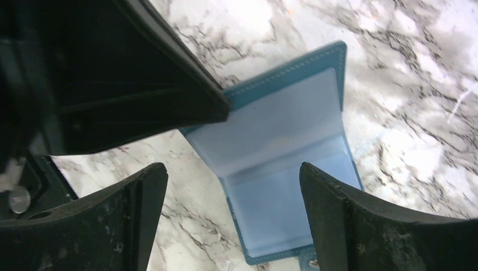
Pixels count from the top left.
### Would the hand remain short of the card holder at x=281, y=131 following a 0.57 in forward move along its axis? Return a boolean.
True

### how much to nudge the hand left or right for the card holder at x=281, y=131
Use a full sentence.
The sideways correction needed to align the end effector with the card holder at x=281, y=131 is 32 mm right.

